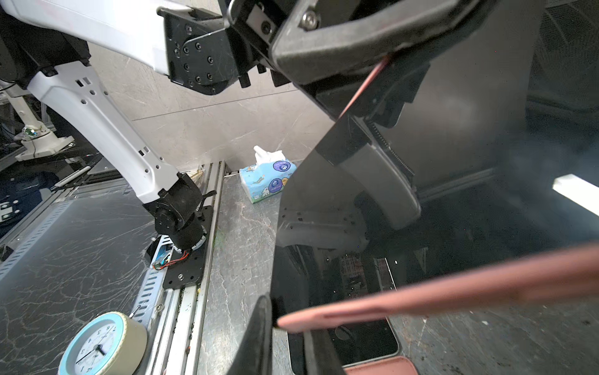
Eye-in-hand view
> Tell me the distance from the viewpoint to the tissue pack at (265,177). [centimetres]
Approximately 51.8 centimetres.
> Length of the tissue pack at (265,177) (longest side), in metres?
close to 0.140 metres
